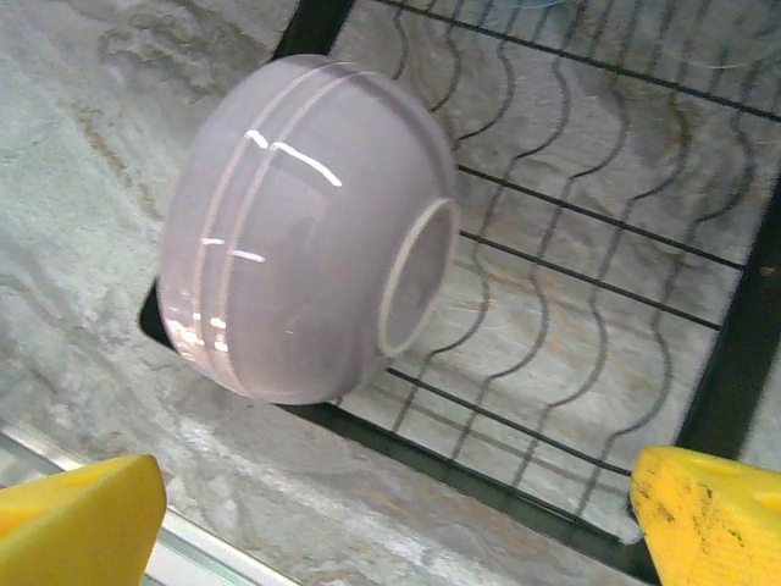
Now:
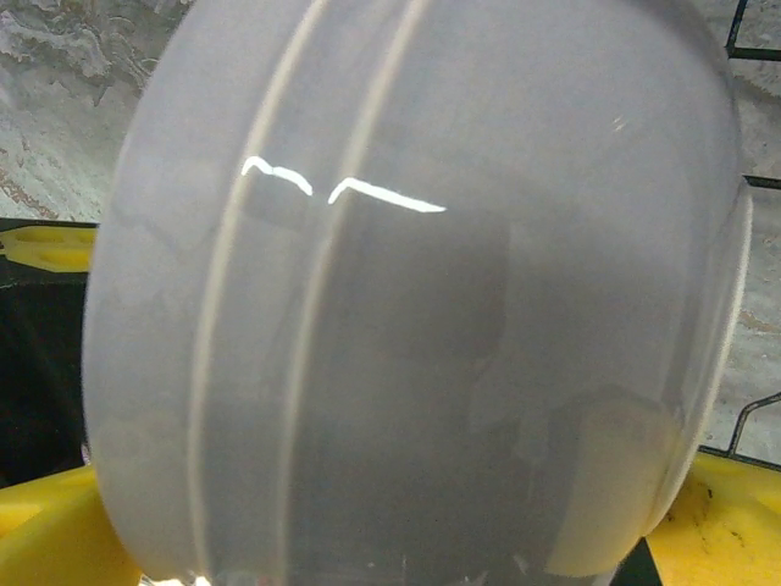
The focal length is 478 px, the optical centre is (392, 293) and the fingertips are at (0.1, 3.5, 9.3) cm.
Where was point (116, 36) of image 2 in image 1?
[224, 68]
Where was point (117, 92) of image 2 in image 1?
[211, 99]
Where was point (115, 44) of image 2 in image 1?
[221, 72]
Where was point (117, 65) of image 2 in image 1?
[218, 84]
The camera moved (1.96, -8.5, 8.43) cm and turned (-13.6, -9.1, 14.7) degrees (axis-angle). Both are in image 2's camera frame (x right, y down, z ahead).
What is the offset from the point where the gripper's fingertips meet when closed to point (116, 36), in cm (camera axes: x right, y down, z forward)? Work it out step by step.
In image 1: (224, 68)
Lens distortion: small
With the camera's turn undone = (224, 68) rotated by (13.6, 9.1, -14.7) degrees = (218, -23)
Parallax in x = 218 - 116 = 102 px
Pixels from centre = 218 - 392 = -174 px
Depth = (focal length * move right - pixels from centre * move ahead) / parallax = (478 * 1.96 - (-174) * 8.43) / 102 = (936.88 - (-1466.82)) / 102 = 2403.7 / 102 = 23.6 cm
Right of the camera: about -13.8 cm
Down from the camera: about -12.9 cm
Offset = (right, down, depth) - fingertips = (-13.8, -12.9, 23.6) - (0.1, 3.5, 9.3) = (-13.9, -16.4, 14.3) cm
Would the fingertips close on that exact spot? no
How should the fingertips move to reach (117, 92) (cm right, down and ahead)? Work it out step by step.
In image 1: (211, 99)
Lens distortion: small
With the camera's turn undone = (211, 99) rotated by (13.6, 9.1, -14.7) degrees = (217, 17)
Parallax in x = 217 - 117 = 100 px
Pixels from centre = 217 - 392 = -175 px
Depth = (focal length * move right - pixels from centre * move ahead) / parallax = (478 * 1.96 - (-175) * 8.43) / 100 = (936.88 - (-1475.25)) / 100 = 2412.13 / 100 = 24.1 cm
Right of the camera: about -14.0 cm
Down from the camera: about -10.3 cm
Offset = (right, down, depth) - fingertips = (-14.0, -10.3, 24.1) - (0.1, 3.5, 9.3) = (-14.1, -13.8, 14.8) cm
Would the fingertips close on that exact spot? no
